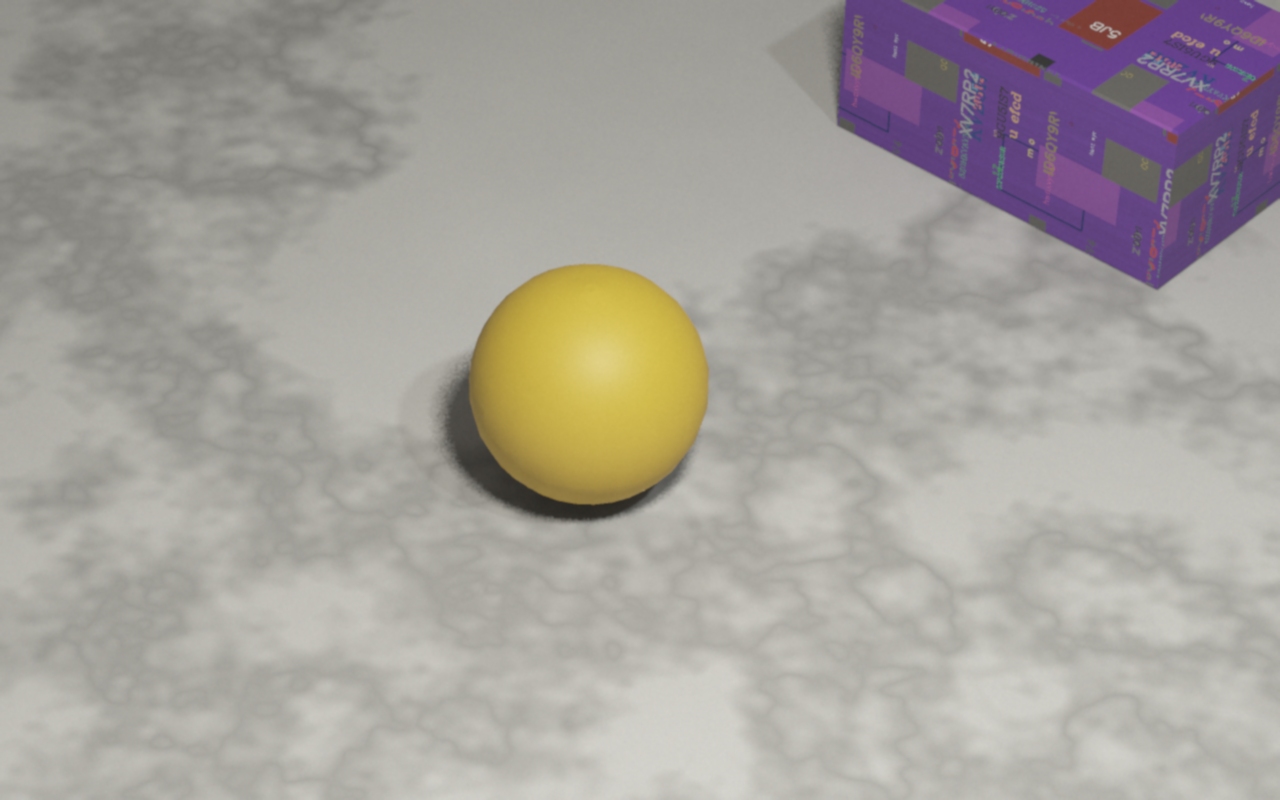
<question>What's the range from the camera to the ball at <589, 383>?</question>
<answer>41.1 in.</answer>
<question>Depth reading at the point at <420, 519>?</question>
<answer>42.6 in.</answer>
<question>distance the ball at <589, 383> and the point at <941, 142></question>
<answer>8.2 in.</answer>
<question>Guess how far the point at <573, 490> is from the lens.</question>
<answer>41.8 in.</answer>
<question>What distance is the point at <941, 142> from the camera at?</question>
<answer>47.5 in.</answer>
<question>Is the point at <1199, 58> more distant from the camera than 30 in? Reply YES or NO.</question>
<answer>YES.</answer>
